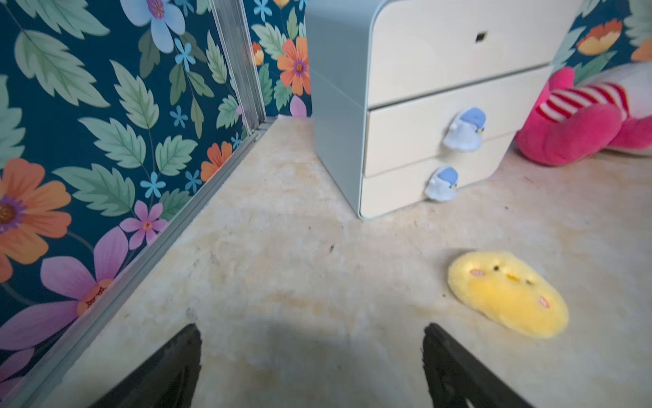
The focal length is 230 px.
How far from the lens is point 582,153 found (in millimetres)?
236

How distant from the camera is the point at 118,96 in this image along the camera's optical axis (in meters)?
0.260

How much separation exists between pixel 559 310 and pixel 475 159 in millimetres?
139

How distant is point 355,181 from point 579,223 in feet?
0.704

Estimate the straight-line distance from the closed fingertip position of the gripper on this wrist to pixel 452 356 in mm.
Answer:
48

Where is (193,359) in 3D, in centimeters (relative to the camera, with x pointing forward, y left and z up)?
(8.8, 4.9, -5.6)

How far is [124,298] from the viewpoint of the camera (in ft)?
0.676

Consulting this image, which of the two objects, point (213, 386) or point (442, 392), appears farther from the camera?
point (213, 386)

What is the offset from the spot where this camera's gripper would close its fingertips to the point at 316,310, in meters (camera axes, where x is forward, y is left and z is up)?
(0.084, 0.003, -0.028)

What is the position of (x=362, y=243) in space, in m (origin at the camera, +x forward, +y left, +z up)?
(0.219, -0.041, -0.036)

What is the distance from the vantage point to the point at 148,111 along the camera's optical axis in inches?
11.55

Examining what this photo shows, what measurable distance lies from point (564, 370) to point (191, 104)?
0.476m

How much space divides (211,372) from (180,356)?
0.099 m

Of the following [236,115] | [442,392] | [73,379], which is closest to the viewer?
[442,392]

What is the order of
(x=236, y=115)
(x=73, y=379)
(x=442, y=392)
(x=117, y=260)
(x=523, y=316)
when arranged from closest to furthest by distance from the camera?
(x=442, y=392) < (x=523, y=316) < (x=73, y=379) < (x=117, y=260) < (x=236, y=115)

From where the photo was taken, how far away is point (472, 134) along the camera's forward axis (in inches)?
7.18

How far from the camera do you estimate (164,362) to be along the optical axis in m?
0.072

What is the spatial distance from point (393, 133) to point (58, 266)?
33.6 cm

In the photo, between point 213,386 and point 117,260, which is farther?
point 117,260

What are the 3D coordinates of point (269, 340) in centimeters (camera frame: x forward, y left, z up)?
(16.7, 3.7, -9.3)

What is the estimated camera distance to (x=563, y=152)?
246 millimetres

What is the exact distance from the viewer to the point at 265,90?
0.477 m

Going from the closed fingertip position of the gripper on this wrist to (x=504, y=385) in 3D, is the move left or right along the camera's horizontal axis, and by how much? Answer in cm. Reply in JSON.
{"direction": "right", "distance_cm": 5.1}

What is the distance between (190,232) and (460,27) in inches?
11.65

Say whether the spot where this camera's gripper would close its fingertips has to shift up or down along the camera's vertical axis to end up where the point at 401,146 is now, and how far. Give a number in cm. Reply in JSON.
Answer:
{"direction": "up", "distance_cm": 9.5}

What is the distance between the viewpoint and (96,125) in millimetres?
244

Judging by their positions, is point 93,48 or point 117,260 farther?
point 117,260
